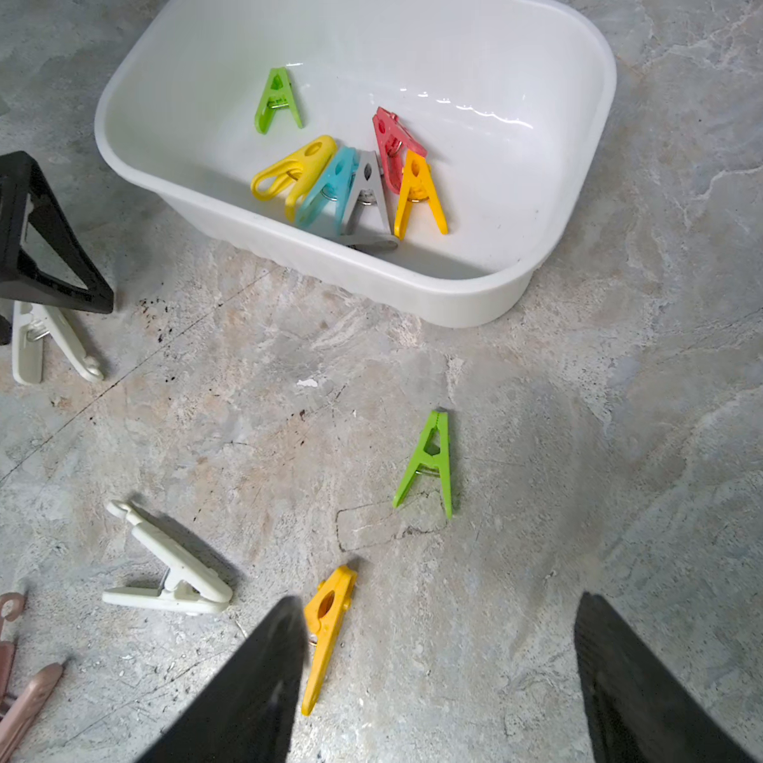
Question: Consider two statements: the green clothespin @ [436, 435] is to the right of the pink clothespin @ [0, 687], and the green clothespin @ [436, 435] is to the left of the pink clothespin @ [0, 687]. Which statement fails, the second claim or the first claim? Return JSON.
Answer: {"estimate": "the second claim"}

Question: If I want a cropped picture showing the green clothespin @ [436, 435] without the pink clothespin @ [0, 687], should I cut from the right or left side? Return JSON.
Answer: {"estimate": "left"}

